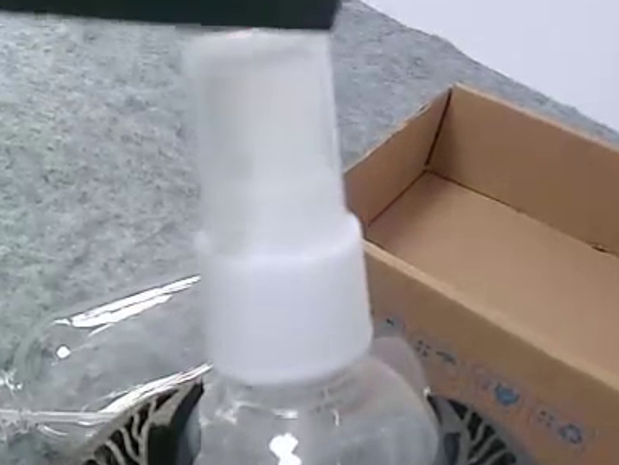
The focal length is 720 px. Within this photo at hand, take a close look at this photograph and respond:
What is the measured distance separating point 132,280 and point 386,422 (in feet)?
0.665

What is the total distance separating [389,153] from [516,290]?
0.085 m

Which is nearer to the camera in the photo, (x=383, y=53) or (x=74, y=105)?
(x=74, y=105)

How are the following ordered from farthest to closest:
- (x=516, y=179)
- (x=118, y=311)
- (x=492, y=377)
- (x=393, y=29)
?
1. (x=393, y=29)
2. (x=516, y=179)
3. (x=118, y=311)
4. (x=492, y=377)

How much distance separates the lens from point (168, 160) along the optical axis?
36.0 centimetres

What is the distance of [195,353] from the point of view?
0.266 m

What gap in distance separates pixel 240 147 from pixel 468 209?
0.290 metres

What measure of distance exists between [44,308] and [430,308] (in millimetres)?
143

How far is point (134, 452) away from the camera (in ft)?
0.337

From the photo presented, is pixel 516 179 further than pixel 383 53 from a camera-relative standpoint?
No

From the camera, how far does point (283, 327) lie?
0.330 feet

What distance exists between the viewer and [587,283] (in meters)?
0.337

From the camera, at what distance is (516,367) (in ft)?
0.762

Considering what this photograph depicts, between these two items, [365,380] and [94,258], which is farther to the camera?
[94,258]

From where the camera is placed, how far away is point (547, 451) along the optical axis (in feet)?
0.793

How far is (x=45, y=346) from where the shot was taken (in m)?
0.259

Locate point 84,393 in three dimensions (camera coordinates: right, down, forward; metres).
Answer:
(-0.076, 0.055, 0.246)

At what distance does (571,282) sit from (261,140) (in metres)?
0.278

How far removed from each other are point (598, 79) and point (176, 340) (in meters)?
0.335

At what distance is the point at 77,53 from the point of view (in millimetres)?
429

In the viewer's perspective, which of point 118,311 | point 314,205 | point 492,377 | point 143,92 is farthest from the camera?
point 143,92

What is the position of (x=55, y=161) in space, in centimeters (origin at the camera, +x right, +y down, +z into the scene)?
(-11.9, -3.3, 34.4)

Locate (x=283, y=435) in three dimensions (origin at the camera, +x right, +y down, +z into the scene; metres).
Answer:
(-0.004, 0.030, 0.106)
